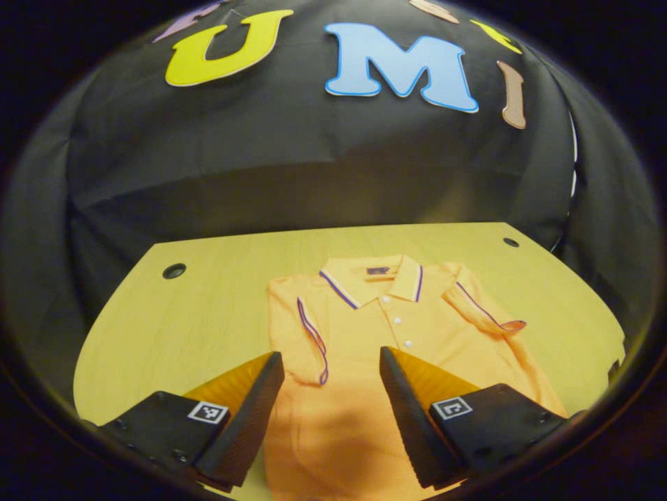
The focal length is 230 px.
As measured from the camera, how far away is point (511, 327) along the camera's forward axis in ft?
0.71

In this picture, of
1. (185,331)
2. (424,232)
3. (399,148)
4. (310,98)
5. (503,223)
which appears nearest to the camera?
(185,331)

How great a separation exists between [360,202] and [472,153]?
0.35m

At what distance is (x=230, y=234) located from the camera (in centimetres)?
51.9

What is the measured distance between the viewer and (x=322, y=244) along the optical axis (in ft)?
1.54

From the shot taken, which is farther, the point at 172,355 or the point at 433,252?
the point at 433,252

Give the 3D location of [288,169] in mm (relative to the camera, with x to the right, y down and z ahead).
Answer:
(-97, -201, 450)

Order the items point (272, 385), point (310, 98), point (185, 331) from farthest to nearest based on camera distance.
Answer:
point (310, 98)
point (185, 331)
point (272, 385)

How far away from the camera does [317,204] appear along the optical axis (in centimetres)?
50.7

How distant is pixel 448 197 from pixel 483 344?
17.60 inches

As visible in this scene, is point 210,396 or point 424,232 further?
point 424,232

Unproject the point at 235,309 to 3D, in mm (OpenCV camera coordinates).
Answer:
(-146, 100, 297)

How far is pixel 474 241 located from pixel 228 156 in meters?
0.63

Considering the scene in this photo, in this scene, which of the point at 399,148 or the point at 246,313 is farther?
the point at 399,148

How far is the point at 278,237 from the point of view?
497 millimetres

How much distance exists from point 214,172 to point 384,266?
16.88 inches

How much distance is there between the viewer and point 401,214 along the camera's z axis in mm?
550

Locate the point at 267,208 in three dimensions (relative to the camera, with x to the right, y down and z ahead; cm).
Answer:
(-15.4, -11.2, 49.5)

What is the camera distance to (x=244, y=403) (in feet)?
0.24

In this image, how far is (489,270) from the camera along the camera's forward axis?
1.245 ft

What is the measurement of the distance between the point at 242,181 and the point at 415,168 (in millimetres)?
406

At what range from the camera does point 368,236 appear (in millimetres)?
499

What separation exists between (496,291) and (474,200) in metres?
0.35
